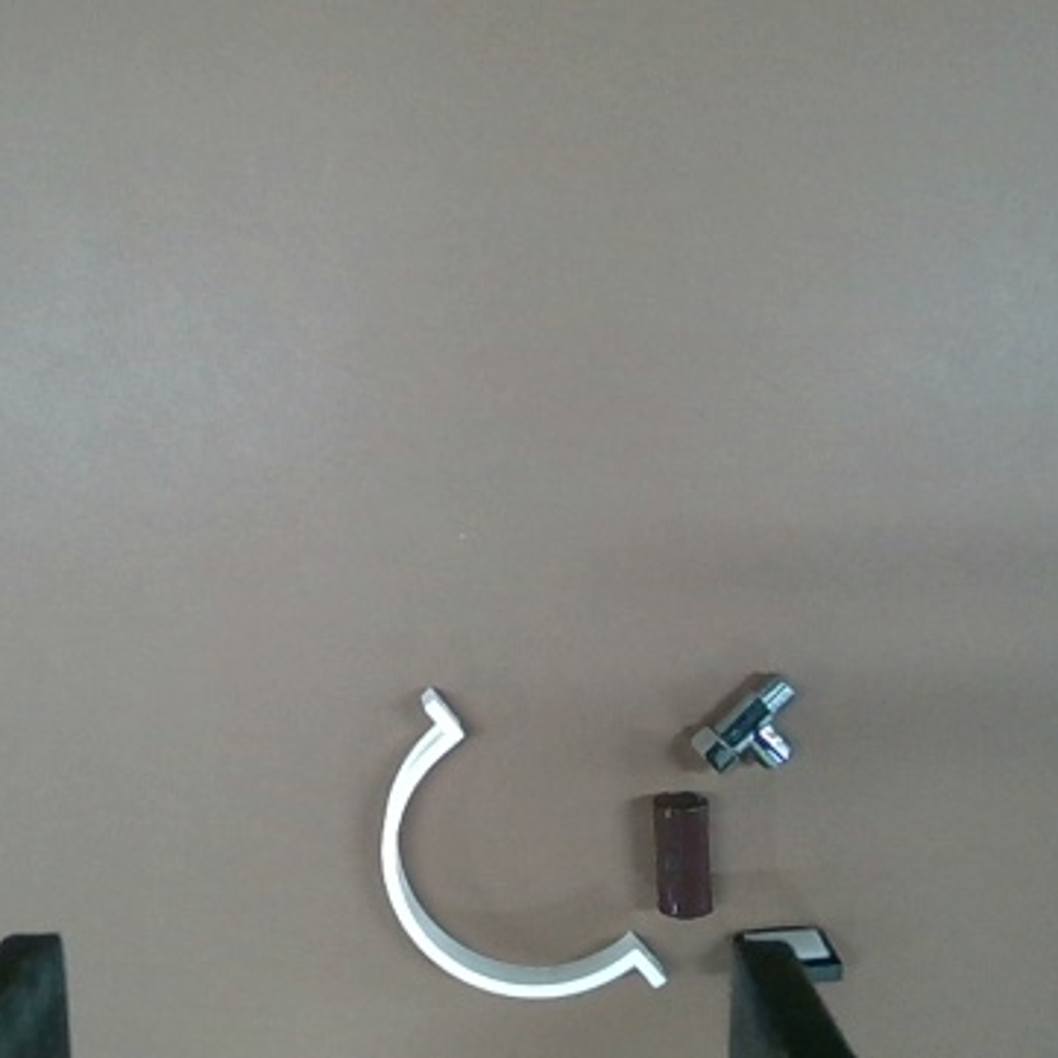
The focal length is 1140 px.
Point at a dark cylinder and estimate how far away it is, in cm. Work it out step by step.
Location: (684, 886)
Endpoints: (680, 792), (685, 918)
Size in the image = √((685 − 680)² + (918 − 792)²) = 126 px
Physical size ≈ 6.8 cm
Depth = focal length × physical size / size in the image = 1140 × 6.8 / 126 = 61.5 cm
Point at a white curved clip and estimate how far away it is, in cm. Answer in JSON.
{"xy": [514, 980], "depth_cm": 61.0}
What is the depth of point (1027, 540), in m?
0.603
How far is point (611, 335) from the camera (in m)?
0.588
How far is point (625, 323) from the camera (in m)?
0.587
